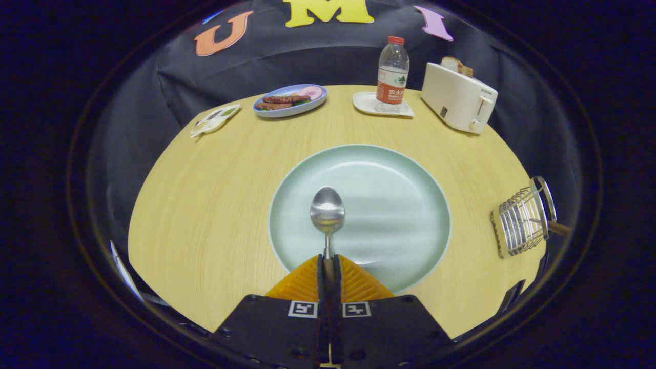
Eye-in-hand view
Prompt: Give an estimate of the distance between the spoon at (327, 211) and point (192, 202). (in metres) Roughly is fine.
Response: Straight line: 0.25 metres.

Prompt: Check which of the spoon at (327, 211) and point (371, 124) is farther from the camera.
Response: Point (371, 124) sits farther back.

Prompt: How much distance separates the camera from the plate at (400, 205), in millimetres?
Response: Its depth is about 194 millimetres.

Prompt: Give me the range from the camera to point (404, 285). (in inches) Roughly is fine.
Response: Estimated at 5 inches.

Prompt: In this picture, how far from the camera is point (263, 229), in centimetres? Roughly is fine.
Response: I'd say 19 centimetres.

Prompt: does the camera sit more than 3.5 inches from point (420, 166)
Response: Yes

